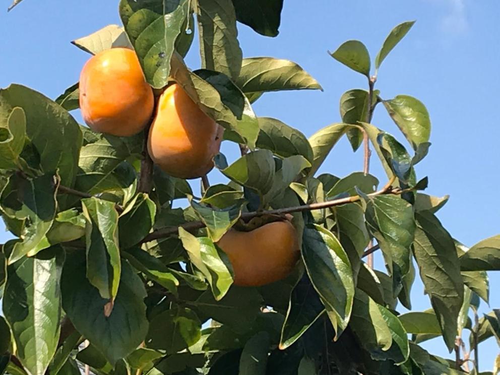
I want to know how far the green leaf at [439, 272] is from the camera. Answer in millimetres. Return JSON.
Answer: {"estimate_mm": 1017}
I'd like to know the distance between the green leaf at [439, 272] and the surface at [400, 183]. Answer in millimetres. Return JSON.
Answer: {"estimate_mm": 126}
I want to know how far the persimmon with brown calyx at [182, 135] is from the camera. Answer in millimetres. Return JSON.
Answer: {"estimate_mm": 937}
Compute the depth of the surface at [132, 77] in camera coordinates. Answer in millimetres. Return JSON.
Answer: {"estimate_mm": 952}
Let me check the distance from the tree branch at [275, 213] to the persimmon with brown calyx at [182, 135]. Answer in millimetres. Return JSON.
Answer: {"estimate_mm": 101}
